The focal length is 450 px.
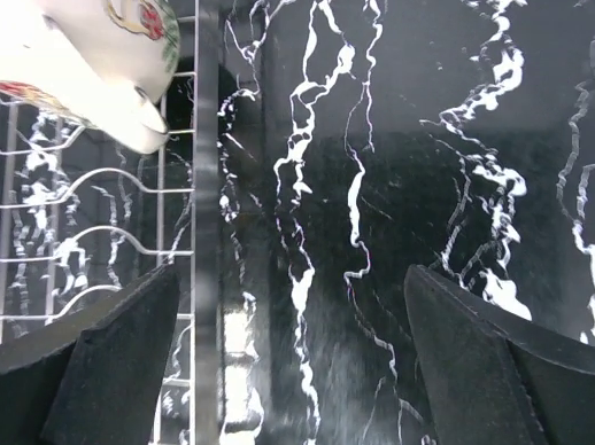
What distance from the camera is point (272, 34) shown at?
328mm

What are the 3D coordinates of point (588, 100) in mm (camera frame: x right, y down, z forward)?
(178, -75, 271)

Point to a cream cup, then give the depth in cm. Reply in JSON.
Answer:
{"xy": [75, 18], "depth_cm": 20.5}

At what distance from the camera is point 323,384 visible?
0.29 m

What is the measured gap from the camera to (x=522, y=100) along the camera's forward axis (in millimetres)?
280

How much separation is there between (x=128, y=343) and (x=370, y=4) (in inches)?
11.44

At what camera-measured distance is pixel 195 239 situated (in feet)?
1.06

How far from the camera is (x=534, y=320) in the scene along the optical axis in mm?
264

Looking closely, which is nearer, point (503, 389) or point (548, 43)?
point (503, 389)

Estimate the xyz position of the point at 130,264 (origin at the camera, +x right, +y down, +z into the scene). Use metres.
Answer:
(-0.124, 0.031, 0.334)

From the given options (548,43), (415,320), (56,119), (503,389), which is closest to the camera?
(503,389)

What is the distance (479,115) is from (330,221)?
118 mm

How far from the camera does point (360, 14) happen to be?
0.31m

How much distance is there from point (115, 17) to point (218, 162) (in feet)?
0.40

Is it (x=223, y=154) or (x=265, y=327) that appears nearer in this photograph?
(x=265, y=327)

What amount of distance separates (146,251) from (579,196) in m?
0.29

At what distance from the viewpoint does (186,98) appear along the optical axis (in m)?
0.34

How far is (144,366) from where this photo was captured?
116 mm
